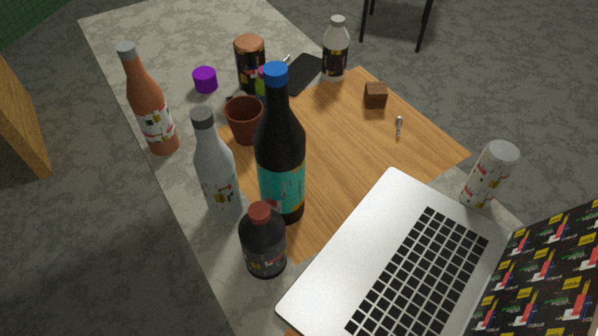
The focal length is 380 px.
1. please estimate depth for the cube at (375, 95)
Answer in cm. Number only.
81.6
2. What distance separates the cup at (243, 113) from the camera? Answer in cm. Number only.
78.0
3. Is the distance from the camera to pixel (482, 295) smaller than the distance from the camera to pixel (111, 145)? Return a boolean.
true
4. Tell me how far into the scene the bottle at (263, 241) sits, measured from the camera. Answer in cm. Number only.
51.5
5. Pixel (165, 145) is how far from the camera? Answer in cm. Number only.
74.1
6. Estimate the camera's range to pixel (409, 334). Answer in cm. Number only.
53.6
7. Which sits in front relative to the camera, pixel (504, 107) or pixel (401, 223)?
pixel (401, 223)
8. So how far away from us is pixel (544, 207) in this picture? Answer in cm. Number only.
177.2
